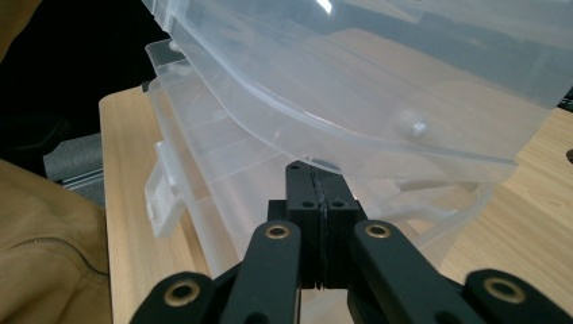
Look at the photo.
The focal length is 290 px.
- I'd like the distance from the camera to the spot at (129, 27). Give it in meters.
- Roughly 1.010 m.
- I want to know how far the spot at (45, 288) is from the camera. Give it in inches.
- Roughly 8.9 in.
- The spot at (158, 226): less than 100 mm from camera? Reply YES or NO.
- NO.
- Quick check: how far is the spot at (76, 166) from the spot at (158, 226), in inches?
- Roughly 57.7 in.
